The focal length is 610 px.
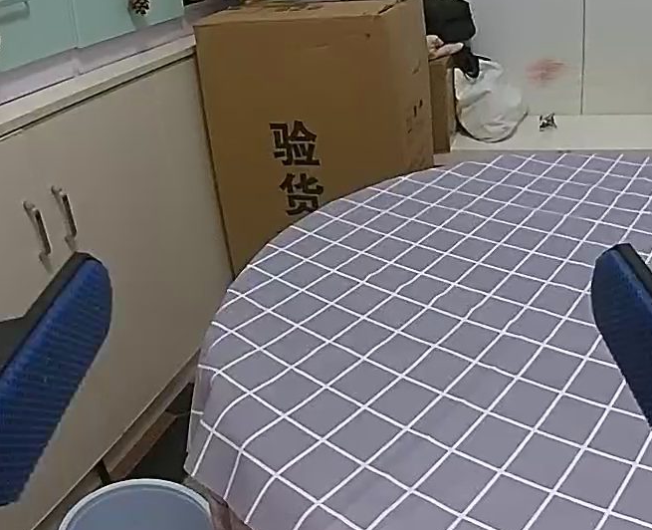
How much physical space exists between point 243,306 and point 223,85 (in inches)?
35.02

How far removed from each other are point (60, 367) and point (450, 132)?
1.60 metres

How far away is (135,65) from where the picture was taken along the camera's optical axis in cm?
115.7

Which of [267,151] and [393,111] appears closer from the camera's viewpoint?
[393,111]

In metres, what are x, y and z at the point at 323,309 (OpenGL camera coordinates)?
(-0.003, -0.036, -0.497)

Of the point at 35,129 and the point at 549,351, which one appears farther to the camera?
the point at 35,129

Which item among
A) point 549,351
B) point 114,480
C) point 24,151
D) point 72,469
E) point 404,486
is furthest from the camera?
point 114,480

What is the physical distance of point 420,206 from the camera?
2.095ft

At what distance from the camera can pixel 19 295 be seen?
3.087 feet

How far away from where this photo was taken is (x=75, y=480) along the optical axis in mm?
1104

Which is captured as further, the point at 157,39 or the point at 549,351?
the point at 157,39

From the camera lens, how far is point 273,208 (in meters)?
1.40

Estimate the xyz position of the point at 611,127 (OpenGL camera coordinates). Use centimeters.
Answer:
(82.1, 35.8, -159.7)

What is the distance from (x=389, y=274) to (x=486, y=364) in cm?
14.5

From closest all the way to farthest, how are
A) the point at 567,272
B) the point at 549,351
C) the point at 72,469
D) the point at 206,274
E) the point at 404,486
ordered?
the point at 404,486
the point at 549,351
the point at 567,272
the point at 72,469
the point at 206,274

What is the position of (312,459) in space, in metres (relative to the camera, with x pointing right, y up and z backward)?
(-0.009, -0.119, -0.358)

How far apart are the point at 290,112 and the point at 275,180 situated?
173mm

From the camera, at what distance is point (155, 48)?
4.176 feet

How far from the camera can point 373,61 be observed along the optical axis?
3.735 feet

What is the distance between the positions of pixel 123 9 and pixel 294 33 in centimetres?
37.9

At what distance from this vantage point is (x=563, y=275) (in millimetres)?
489

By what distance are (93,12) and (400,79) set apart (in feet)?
2.13

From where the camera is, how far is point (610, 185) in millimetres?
611
